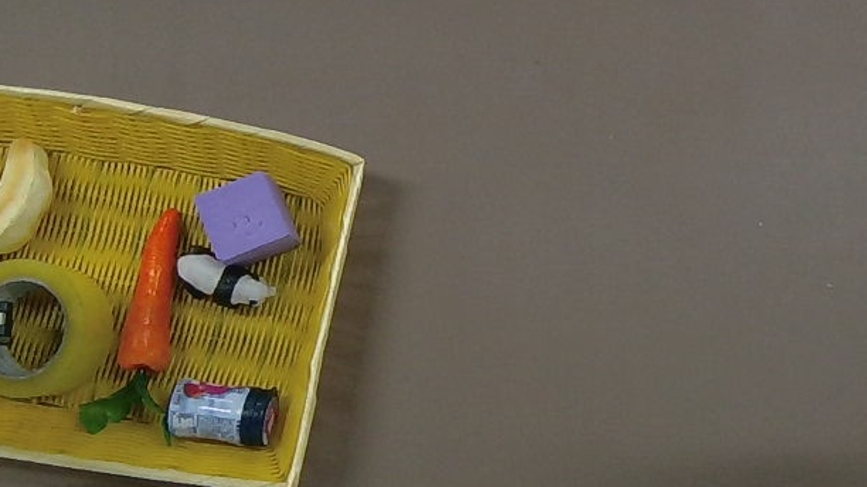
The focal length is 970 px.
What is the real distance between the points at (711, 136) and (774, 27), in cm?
12.3
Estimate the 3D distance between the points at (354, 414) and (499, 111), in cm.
30.3
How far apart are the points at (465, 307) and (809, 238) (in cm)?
31.9
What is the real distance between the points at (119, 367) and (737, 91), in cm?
60.4
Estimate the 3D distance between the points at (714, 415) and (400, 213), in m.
0.335
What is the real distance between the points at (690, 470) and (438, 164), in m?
0.355
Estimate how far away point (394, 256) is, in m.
0.883
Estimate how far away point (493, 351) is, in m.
0.863
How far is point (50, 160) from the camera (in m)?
0.854
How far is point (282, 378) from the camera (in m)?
0.850
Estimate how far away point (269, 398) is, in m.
0.807
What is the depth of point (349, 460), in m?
0.853
